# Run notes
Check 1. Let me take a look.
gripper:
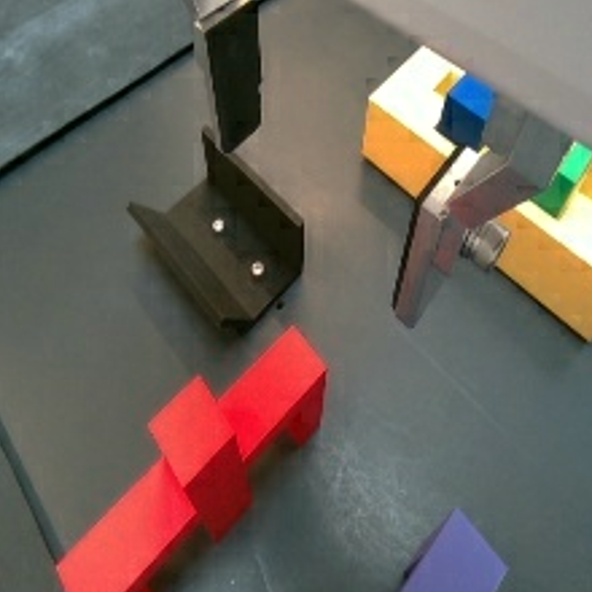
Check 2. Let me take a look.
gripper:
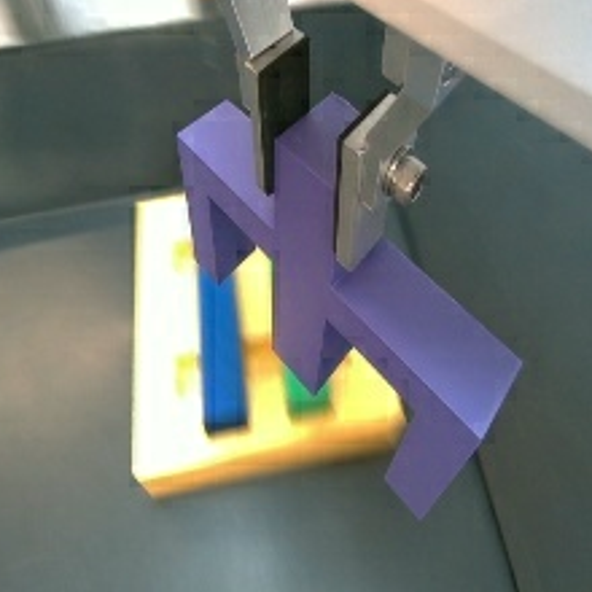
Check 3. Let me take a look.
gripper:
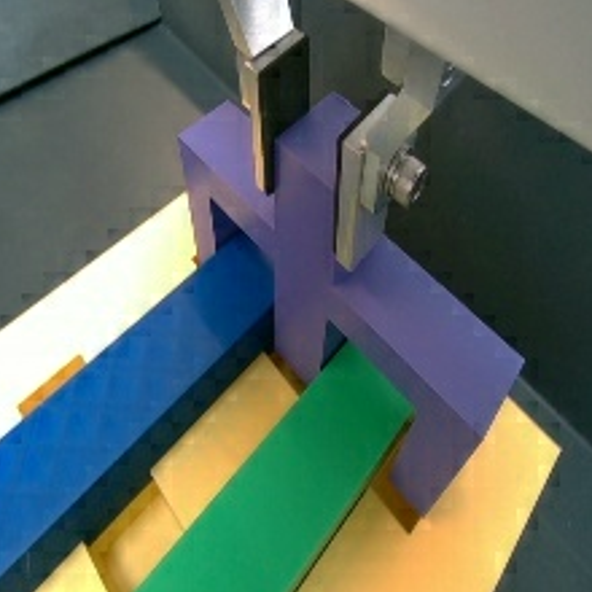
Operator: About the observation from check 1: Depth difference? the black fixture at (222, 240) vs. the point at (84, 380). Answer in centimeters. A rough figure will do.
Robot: 5 cm
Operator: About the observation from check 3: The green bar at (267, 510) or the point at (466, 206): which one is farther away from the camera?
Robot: the point at (466, 206)
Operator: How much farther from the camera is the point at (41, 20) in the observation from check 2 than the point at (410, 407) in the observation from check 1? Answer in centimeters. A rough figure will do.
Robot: 17 cm
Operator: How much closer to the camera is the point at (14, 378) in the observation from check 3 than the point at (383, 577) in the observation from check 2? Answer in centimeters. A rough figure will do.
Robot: 16 cm
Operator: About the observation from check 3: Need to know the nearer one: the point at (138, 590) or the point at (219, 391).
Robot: the point at (138, 590)
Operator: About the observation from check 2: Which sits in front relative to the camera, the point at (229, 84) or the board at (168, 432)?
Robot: the board at (168, 432)
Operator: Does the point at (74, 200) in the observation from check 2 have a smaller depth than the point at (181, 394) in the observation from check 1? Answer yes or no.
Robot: no
